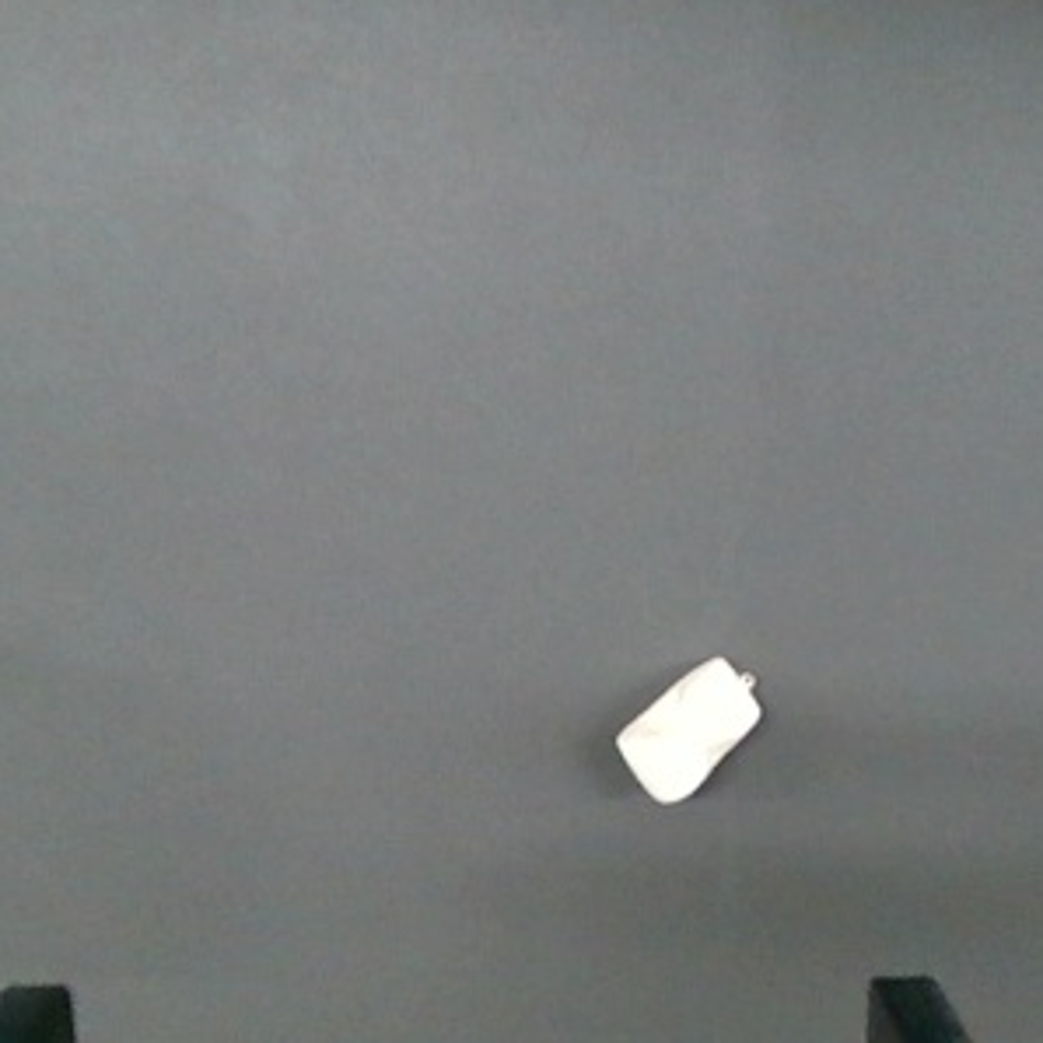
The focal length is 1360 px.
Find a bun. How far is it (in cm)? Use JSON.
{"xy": [694, 733], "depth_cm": 58.3}
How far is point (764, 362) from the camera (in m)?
0.590
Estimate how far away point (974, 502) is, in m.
0.600
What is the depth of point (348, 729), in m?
0.614
